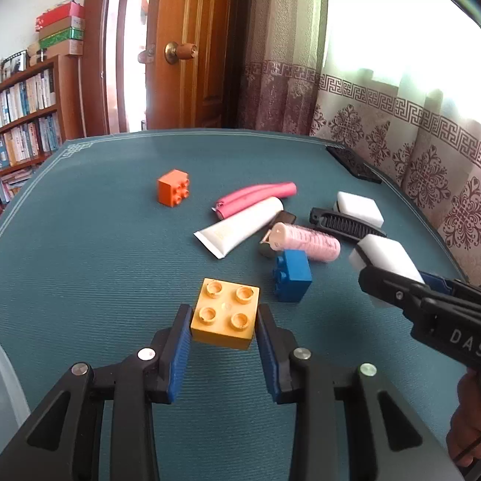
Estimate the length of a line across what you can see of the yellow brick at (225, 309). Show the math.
True size ≈ 3.3 cm
Endpoints: (219, 345), (230, 282)
Size in pixels = √((230 - 219)² + (345 - 282)²) = 64 px
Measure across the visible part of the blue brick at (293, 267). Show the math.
True size ≈ 4.3 cm
Endpoints: (293, 249), (293, 302)
Size in pixels = 302 - 249 = 53 px
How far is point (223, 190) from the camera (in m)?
0.289
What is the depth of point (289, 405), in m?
0.121
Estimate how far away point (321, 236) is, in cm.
19.5
